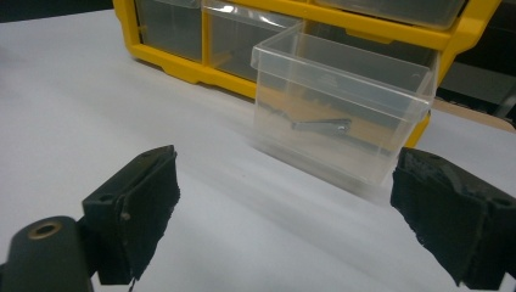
The breadth of the organiser @ (345, 99) is about 0.11 m.
